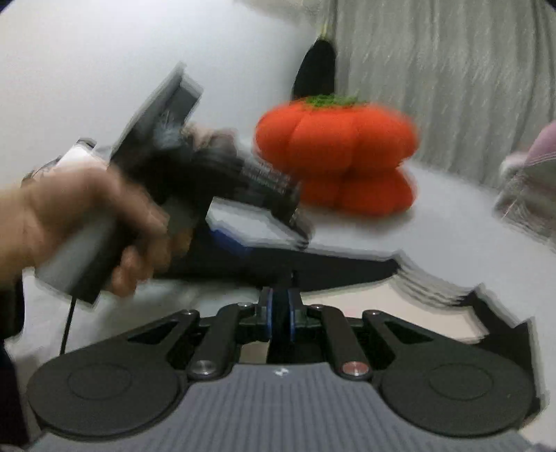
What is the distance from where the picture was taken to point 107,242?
14.6cm

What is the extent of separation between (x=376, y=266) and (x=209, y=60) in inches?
76.77

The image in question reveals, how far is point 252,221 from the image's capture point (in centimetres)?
49.1

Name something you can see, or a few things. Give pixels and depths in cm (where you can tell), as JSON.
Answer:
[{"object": "black sleeve", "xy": [347, 269], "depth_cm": 36.8}, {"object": "shirt", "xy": [399, 313]}]

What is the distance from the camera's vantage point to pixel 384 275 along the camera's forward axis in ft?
1.157

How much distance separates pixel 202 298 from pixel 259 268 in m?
0.084

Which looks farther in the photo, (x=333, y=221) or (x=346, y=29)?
(x=346, y=29)

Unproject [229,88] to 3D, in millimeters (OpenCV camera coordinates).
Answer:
(-412, -1183, 1869)

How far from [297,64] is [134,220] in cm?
276.4

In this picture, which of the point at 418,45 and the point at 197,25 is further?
the point at 418,45

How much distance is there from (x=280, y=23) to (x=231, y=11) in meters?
0.606

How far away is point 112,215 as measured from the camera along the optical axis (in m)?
0.149

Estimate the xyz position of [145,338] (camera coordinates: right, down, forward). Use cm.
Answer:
(-4.3, 3.4, 6.9)

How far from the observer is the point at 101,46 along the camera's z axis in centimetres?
96.6

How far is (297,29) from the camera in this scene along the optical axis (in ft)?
6.771

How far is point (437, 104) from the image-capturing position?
176.7 centimetres

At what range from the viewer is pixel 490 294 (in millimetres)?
322

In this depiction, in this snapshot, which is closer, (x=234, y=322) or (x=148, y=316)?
(x=234, y=322)
